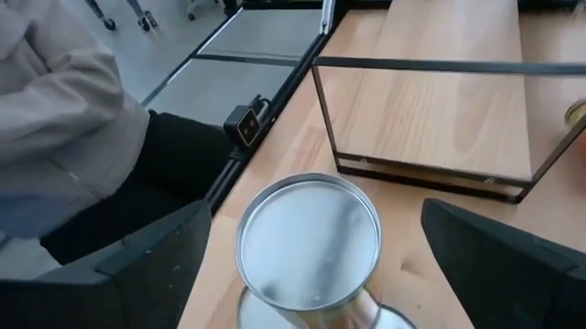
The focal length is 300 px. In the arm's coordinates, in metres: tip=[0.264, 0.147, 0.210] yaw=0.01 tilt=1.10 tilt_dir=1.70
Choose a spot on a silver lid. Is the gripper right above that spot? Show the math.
Silver lid: at (308, 247)
Going straight down, the gripper lands at: (333, 248)
Error right in the image ≈ -0.012 m
Error up in the image ≈ 0.002 m
Image right, in the arm's axes = (cos(yaw), sin(yaw)) = (cos(0.01), sin(0.01)) = (1.000, 0.010)
Image up, in the arm's axes = (-sin(yaw), cos(yaw)) = (-0.010, 1.000)
Move = error right * image right + error up * image up = -0.012 * (1.000, 0.010) + 0.002 * (-0.010, 1.000) = (-0.012, 0.002) m
Target = tip + move = (0.264, 0.147) + (-0.012, 0.002) = (0.252, 0.149) m
Length of the move = sqrt((-0.012)^2 + 0.002^2) = 0.012 m
Lined up (within 0.02 m)? 0.012 < 0.02, so yes
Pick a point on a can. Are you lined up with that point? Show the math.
Can: at (259, 315)
Going straight down, the gripper lands at: (333, 248)
Error right in the image ≈ -0.080 m
Error up in the image ≈ 0.011 m (as if seen from straight overhead; perspective puts the point's pixel below the landing spot)
Image right, in the arm's axes = (cos(yaw), sin(yaw)) = (cos(0.01), sin(0.01)) = (1.000, 0.010)
Image up, in the arm's axes = (-sin(yaw), cos(yaw)) = (-0.010, 1.000)
Move = error right * image right + error up * image up = -0.080 * (1.000, 0.010) + 0.011 * (-0.010, 1.000) = (-0.080, 0.010) m
Target = tip + move = (0.264, 0.147) + (-0.080, 0.010) = (0.184, 0.157) m
Length of the move = sqrt((-0.080)^2 + 0.010^2) = 0.081 m
Lined up (within 0.02 m)? 0.081 >= 0.02, so no
